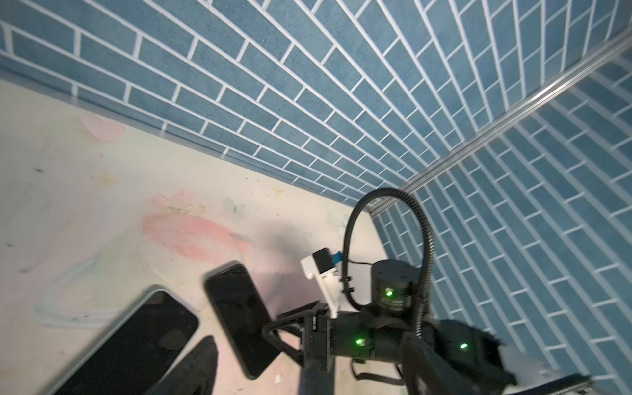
Q: What's the camera's distance to the phone at pixel x=231, y=291?
a. 0.344 meters
b. 0.163 meters
c. 0.077 meters
A: a
Q: How wide should I open the fingers to get around the phone at pixel x=231, y=291?
a. 0.139 meters
b. 0.272 meters
c. 0.071 meters
A: c
